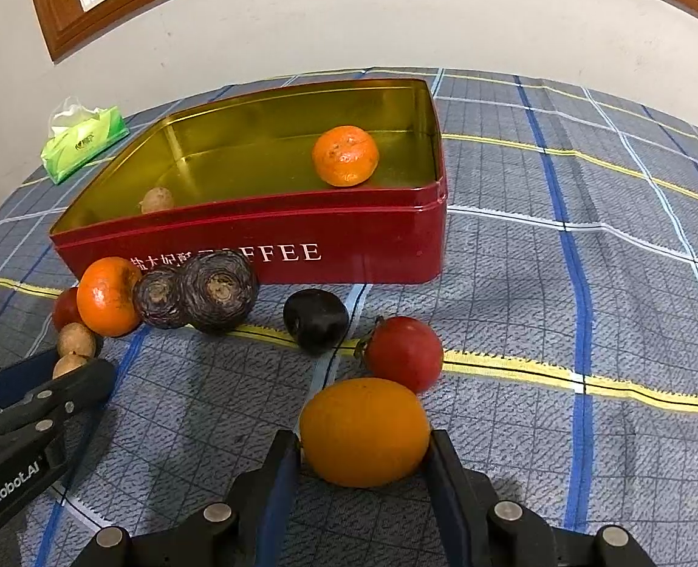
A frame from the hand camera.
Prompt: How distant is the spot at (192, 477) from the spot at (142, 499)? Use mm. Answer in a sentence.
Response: The spot at (142, 499) and the spot at (192, 477) are 26 millimeters apart.

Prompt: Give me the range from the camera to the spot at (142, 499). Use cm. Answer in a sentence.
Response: The estimated depth of the spot at (142, 499) from the camera is 11.4 centimeters.

